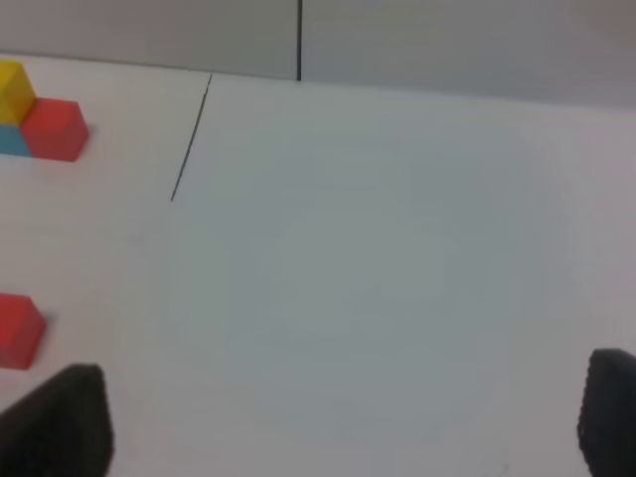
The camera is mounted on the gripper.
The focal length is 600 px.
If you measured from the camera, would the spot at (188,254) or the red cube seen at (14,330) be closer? the red cube seen at (14,330)
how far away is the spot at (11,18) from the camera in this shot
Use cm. 64.7 centimeters
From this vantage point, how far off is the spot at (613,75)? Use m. 0.627 meters
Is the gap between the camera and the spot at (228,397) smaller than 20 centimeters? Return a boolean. false
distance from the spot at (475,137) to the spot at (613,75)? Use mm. 155 millimeters
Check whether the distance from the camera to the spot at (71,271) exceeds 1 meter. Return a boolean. false
